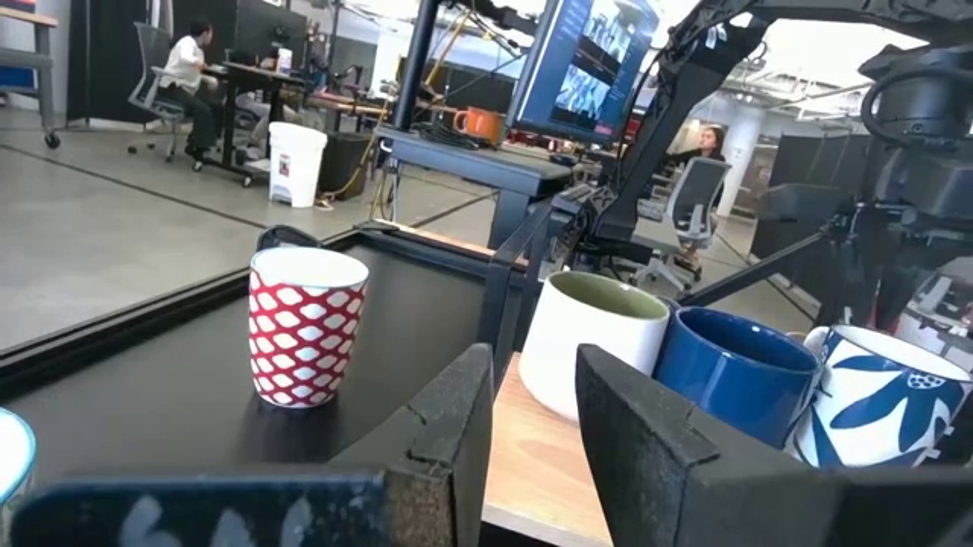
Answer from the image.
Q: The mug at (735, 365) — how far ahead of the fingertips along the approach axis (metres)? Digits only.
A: 0.190
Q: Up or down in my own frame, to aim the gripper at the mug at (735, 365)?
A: down
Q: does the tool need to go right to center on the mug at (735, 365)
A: Yes.
